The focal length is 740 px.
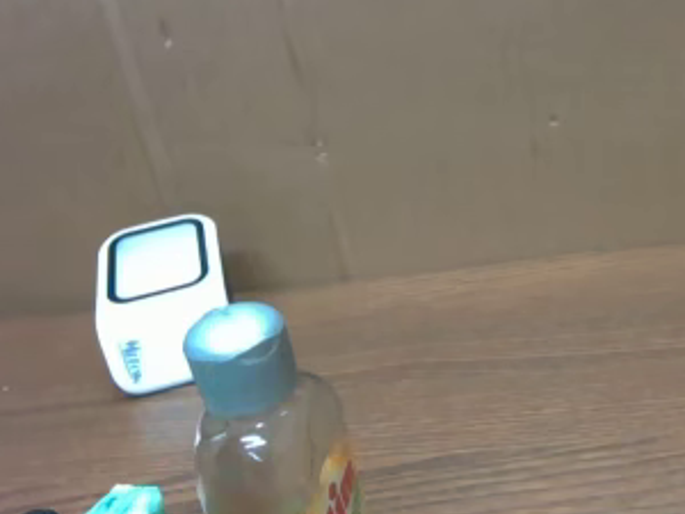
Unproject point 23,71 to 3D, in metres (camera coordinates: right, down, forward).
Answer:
(-0.257, -0.152, 0.664)

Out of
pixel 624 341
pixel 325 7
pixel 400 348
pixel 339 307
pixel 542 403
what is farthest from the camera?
pixel 339 307

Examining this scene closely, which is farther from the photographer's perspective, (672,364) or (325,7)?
(325,7)

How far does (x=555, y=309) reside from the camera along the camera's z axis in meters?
0.536

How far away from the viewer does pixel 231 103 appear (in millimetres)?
629

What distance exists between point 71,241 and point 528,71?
1.449 feet

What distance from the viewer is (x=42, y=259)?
0.747 meters

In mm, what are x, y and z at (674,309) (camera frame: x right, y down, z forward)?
(236, 37, 495)

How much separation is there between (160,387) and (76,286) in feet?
0.780

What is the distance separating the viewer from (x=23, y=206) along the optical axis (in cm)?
72.5

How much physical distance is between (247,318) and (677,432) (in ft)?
0.863

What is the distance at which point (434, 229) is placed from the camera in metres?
0.635

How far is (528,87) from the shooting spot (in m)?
0.564

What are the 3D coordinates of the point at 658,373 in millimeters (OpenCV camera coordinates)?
(195, 72, 430)

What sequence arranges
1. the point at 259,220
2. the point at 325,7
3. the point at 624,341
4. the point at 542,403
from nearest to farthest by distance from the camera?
the point at 542,403 → the point at 624,341 → the point at 325,7 → the point at 259,220

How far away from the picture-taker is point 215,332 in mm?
233

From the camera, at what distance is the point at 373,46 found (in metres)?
0.581

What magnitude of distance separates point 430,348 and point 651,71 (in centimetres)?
26.8

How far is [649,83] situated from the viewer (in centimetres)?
54.0

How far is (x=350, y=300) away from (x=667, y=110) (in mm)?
299

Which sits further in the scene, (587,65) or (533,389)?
(587,65)

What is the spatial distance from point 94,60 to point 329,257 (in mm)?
247

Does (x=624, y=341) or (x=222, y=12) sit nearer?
(x=624, y=341)
